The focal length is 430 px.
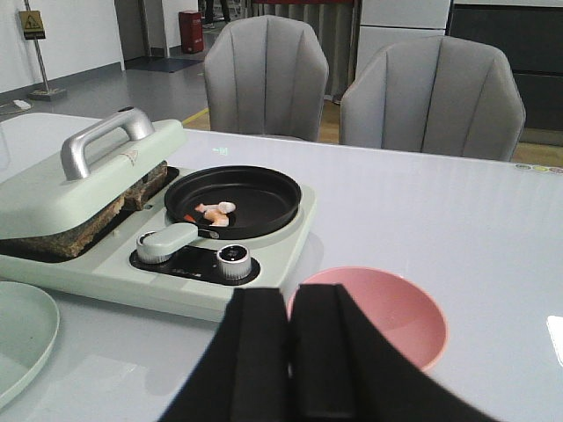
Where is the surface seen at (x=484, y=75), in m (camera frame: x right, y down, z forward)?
(0.553, -0.339, 1.178)

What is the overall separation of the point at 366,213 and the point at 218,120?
122.9 centimetres

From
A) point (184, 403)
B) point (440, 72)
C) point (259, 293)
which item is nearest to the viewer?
point (184, 403)

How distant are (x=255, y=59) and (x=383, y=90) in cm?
68.2

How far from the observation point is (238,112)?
5.941 feet

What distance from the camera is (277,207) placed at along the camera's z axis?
0.539m

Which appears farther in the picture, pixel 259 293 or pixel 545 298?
pixel 545 298

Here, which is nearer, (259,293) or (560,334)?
(259,293)

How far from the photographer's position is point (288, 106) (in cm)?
179.7

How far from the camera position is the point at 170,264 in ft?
1.398

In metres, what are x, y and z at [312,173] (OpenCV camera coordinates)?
(0.060, -0.049, 0.776)

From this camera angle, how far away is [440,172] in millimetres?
785

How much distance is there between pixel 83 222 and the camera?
1.464 feet

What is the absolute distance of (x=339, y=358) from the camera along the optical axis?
84 millimetres

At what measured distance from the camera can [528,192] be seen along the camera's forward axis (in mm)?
716

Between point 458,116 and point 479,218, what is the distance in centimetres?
67.3

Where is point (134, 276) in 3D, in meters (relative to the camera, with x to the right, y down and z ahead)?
(-0.137, 0.072, 0.411)

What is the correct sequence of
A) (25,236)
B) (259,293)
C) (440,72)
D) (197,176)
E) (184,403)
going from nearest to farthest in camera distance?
(184,403)
(259,293)
(25,236)
(197,176)
(440,72)

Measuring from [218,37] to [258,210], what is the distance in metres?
1.359

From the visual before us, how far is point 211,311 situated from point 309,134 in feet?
4.691

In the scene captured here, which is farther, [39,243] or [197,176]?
[197,176]

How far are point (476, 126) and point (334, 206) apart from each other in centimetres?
72.3

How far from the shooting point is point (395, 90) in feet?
4.176
